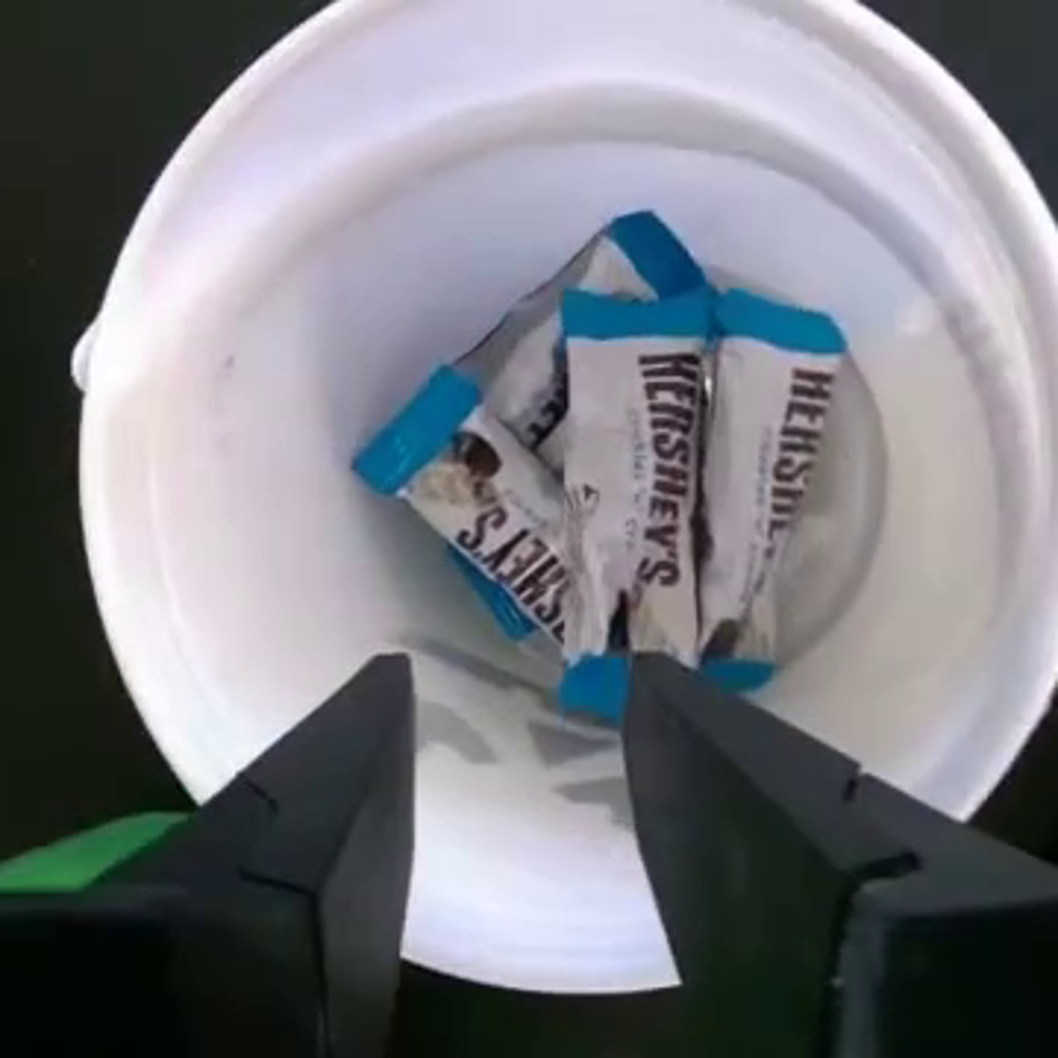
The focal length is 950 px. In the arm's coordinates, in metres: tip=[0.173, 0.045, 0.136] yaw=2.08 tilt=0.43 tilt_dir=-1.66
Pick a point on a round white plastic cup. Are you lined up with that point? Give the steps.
Round white plastic cup: at (445, 130)
Where the gripper would land: (658, 568)
Gap right in the picture ≈ -0.034 m
Gap up in the picture ≈ 0.081 m
Picture right, in the arm's axes = (cos(yaw), sin(yaw)) = (cos(2.08), sin(2.08)) = (-0.487, 0.873)
Picture up, in the arm's axes = (-sin(yaw), cos(yaw)) = (-0.873, -0.487)
Move = gap right × picture right + gap up × picture up = -0.034 × (-0.487, 0.873) + 0.081 × (-0.873, -0.487) = (-0.054, -0.069) m
Goal = tip + move = (0.173, 0.045) + (-0.054, -0.069) = (0.119, -0.024) m
Length of the move = √((-0.054)² + (-0.069)²) = 0.088 m
Lined up (within 0.02 m)? 0.088 ≥ 0.02, so no
